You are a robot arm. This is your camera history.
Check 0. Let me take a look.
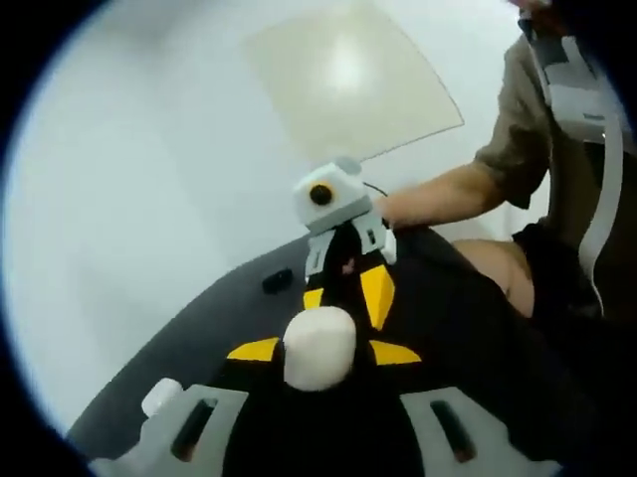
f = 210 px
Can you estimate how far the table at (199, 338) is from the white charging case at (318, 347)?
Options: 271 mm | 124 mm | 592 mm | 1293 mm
271 mm

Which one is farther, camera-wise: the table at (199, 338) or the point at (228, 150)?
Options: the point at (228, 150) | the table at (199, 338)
the point at (228, 150)

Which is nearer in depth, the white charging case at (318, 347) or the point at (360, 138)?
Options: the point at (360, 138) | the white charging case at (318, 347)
the white charging case at (318, 347)

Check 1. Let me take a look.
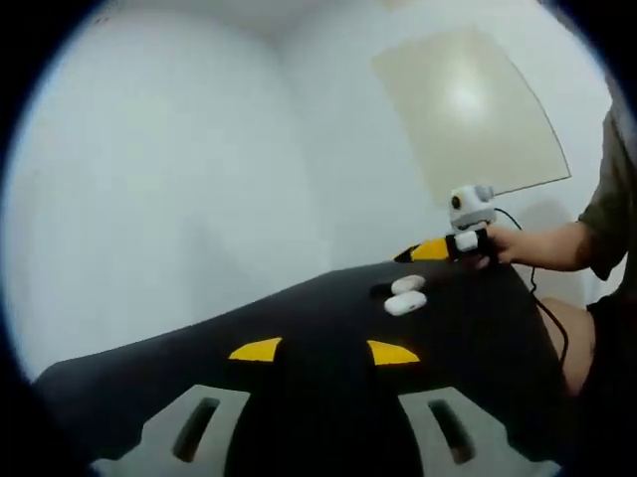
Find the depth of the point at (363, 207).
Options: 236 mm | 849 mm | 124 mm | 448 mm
849 mm

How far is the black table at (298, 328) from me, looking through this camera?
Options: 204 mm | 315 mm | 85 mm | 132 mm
315 mm

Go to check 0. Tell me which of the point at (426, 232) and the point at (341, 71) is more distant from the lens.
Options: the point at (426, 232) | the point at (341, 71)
the point at (341, 71)

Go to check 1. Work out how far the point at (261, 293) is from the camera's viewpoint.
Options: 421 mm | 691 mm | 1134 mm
691 mm

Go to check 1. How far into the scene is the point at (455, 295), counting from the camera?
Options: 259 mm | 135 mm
259 mm

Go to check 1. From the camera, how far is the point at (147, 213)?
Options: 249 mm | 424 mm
424 mm

